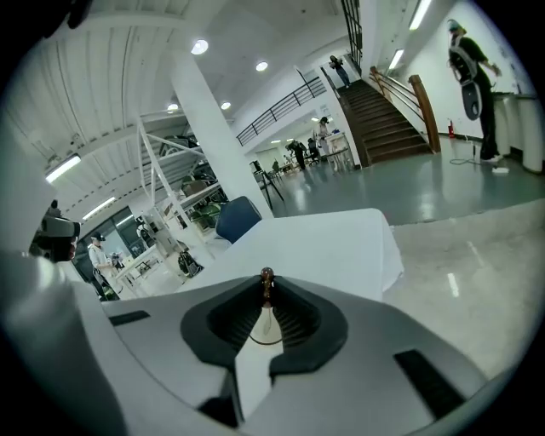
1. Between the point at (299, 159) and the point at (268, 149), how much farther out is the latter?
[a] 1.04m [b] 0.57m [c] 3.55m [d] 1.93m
a
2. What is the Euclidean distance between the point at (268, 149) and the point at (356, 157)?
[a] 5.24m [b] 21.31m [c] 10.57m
a
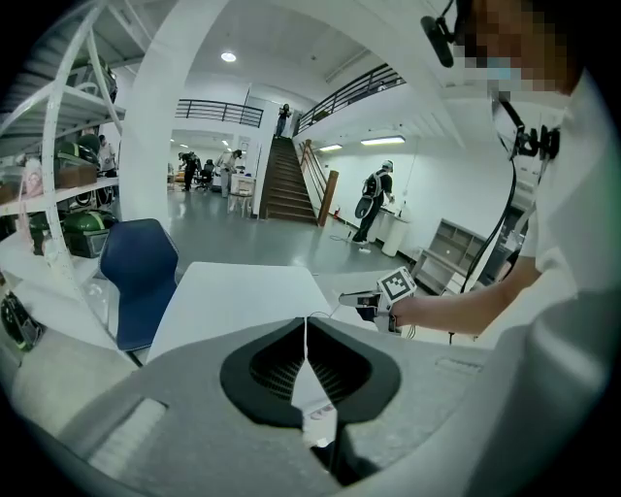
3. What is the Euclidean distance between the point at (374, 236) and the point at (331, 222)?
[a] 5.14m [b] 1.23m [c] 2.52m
b
